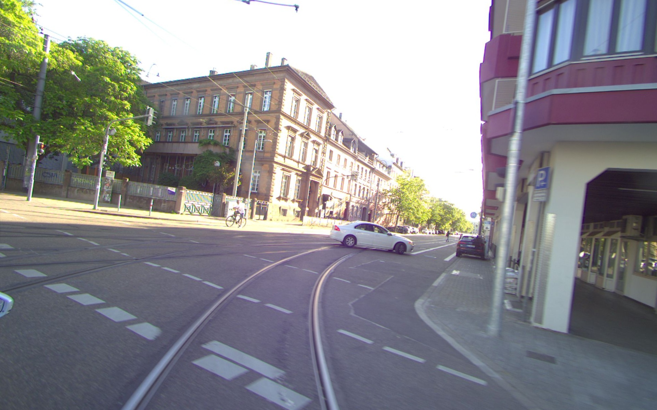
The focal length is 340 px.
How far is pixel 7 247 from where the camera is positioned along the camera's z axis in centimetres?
677

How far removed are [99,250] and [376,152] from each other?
2321 inches

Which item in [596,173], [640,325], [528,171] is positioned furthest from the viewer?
[528,171]

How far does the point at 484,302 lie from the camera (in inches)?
327

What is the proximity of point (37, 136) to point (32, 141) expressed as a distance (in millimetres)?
402

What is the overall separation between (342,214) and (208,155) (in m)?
24.7

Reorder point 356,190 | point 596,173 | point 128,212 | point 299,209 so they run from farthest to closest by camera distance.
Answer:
point 356,190, point 299,209, point 128,212, point 596,173

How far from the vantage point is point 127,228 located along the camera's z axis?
12.5 metres

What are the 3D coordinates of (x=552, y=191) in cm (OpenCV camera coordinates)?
(428, -41, 648)

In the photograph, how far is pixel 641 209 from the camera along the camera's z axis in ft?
33.4

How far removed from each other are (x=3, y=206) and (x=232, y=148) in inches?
960

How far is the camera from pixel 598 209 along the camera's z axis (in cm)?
1179

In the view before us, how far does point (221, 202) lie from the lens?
93.3 ft

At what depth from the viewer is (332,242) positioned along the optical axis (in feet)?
65.1

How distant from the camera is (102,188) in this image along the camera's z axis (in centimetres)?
2361

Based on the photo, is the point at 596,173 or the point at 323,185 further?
the point at 323,185

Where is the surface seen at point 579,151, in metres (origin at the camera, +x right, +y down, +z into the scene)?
(4.58, -1.10, 6.20)

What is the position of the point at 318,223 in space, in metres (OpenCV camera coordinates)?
(-1.35, 1.06, 39.62)

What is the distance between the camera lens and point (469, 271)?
14.6 meters

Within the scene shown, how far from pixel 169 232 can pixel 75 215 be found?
4.83 metres

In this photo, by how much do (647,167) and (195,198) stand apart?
83.7 feet

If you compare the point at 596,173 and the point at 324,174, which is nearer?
the point at 596,173

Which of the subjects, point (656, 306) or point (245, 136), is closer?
point (656, 306)
